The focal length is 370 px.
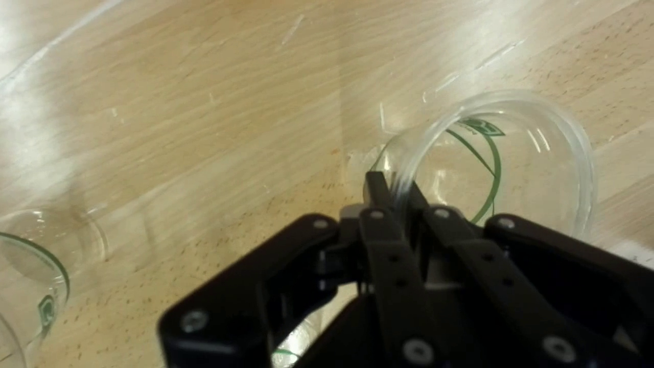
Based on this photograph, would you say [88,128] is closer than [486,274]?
No

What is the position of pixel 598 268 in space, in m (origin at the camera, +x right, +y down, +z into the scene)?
(0.070, 0.022, 0.098)

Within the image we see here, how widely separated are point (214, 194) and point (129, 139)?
0.058 metres

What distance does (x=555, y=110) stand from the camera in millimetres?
174

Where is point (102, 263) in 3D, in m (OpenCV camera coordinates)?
(-0.141, 0.049, 0.236)

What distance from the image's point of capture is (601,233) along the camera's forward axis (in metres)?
0.277

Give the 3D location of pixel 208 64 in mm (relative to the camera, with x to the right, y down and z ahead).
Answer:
(-69, -70, 218)

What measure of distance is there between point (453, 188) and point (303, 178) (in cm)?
10.0

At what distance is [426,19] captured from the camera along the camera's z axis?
227mm

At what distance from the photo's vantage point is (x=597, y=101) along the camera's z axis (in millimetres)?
251

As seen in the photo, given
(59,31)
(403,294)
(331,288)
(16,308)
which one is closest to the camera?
(403,294)

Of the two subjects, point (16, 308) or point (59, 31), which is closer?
point (59, 31)

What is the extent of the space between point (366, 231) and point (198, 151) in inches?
5.85

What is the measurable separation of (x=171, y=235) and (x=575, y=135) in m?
0.232

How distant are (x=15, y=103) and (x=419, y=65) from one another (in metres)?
0.234

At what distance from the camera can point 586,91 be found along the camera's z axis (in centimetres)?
24.9

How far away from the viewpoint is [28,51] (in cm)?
20.6

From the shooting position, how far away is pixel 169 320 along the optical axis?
0.080 meters

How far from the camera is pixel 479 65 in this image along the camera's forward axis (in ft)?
0.776

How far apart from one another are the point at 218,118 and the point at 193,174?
1.47 inches

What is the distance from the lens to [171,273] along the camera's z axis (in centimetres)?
24.2

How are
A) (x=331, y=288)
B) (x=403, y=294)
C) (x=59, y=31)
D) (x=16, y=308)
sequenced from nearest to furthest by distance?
(x=403, y=294) → (x=331, y=288) → (x=59, y=31) → (x=16, y=308)

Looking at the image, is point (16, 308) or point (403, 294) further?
point (16, 308)
